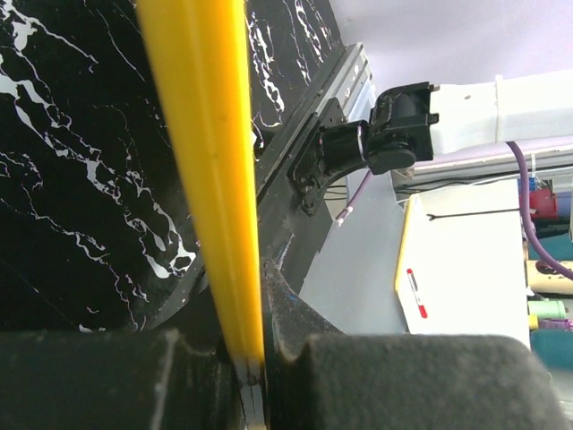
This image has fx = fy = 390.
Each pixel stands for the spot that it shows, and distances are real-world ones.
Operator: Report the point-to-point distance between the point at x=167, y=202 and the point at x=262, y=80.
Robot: A straight line from the point at x=167, y=202 to the point at x=262, y=80 would be 204 mm long.
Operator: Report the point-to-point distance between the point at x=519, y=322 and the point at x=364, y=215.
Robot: A straight line from the point at x=519, y=322 to the point at x=364, y=215 would be 2273 mm long.
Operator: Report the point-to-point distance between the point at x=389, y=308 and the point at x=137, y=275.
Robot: A straight line from the point at x=389, y=308 to the point at x=137, y=275 would be 569 mm long.
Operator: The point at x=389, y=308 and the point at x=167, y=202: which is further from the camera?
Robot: Of the two, the point at x=389, y=308 and the point at x=167, y=202, the farther is the point at x=389, y=308.
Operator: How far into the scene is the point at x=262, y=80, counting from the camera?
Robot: In camera coordinates, the point at x=262, y=80 has a depth of 429 mm.
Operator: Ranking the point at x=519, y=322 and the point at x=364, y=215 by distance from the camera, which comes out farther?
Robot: Between the point at x=519, y=322 and the point at x=364, y=215, the greater distance from the camera belongs to the point at x=519, y=322.
